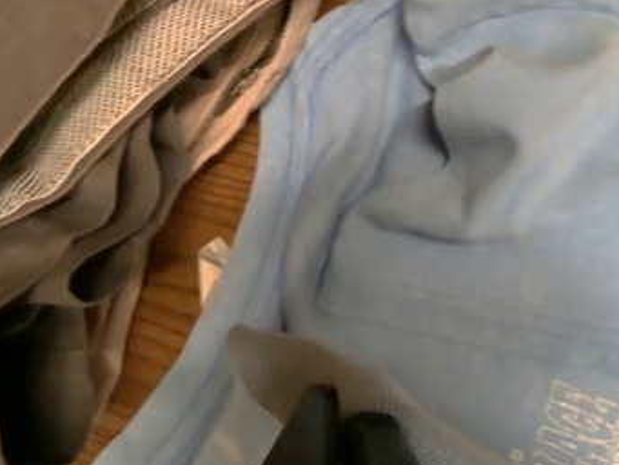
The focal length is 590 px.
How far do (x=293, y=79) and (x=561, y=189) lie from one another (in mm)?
105

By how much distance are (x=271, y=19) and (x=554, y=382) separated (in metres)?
0.156

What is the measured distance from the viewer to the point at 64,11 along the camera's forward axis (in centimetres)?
15.0

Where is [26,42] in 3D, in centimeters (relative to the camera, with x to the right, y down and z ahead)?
(-7.3, -4.9, 15.4)

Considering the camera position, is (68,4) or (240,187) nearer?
(68,4)

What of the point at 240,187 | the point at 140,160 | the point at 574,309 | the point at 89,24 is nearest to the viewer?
the point at 89,24

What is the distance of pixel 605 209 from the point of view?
20.2 centimetres

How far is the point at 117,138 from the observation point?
0.163 meters

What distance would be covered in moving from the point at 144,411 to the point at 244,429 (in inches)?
1.49

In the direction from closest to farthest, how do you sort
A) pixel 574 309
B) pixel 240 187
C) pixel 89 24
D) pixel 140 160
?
pixel 89 24 → pixel 140 160 → pixel 574 309 → pixel 240 187

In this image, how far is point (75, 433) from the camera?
17.5 centimetres

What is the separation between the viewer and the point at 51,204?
167 mm

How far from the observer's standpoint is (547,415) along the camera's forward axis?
0.198m

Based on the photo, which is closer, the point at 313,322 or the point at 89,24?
the point at 89,24

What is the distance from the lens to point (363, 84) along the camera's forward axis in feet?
0.713

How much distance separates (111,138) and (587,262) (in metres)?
0.160

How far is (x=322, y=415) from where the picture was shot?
0.270ft

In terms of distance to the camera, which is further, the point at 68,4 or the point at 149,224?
the point at 149,224

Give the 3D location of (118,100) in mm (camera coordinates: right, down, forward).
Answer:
(-51, -36, 161)

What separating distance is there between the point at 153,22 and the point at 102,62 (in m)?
0.018

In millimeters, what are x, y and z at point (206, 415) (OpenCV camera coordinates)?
(-37, 66, 218)

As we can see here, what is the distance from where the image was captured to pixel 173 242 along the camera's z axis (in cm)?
22.7

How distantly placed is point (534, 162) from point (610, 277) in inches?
1.89
